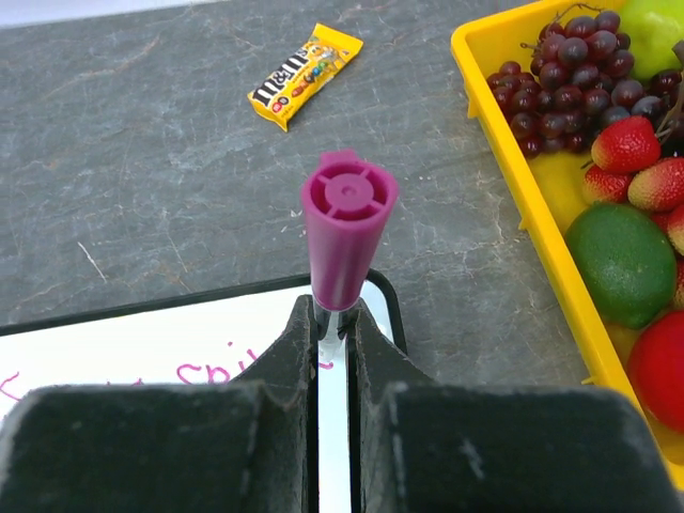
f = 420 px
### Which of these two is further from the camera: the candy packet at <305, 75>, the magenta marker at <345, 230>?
the candy packet

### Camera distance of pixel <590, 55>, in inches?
around 12.8 in

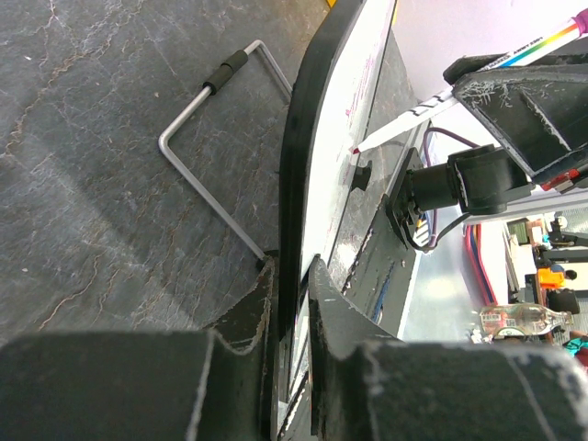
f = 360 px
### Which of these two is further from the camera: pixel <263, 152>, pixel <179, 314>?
pixel <263, 152>

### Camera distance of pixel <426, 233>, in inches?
around 22.0 in

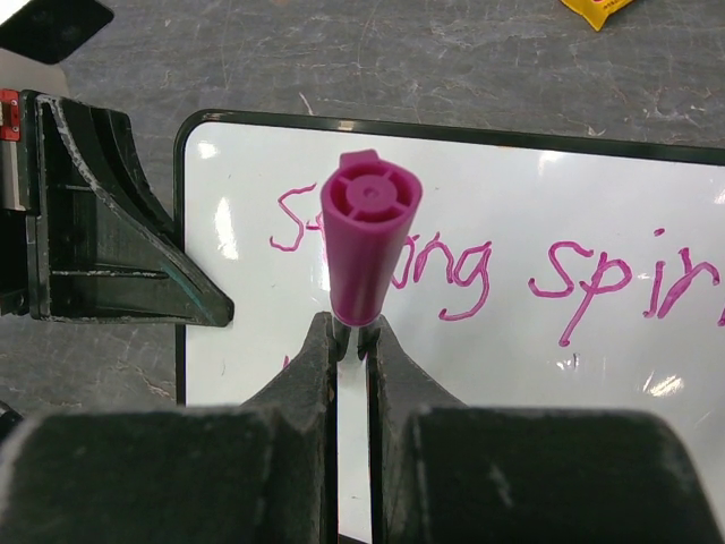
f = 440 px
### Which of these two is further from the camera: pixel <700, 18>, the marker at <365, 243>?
pixel <700, 18>

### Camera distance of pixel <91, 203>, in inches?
around 8.0 in

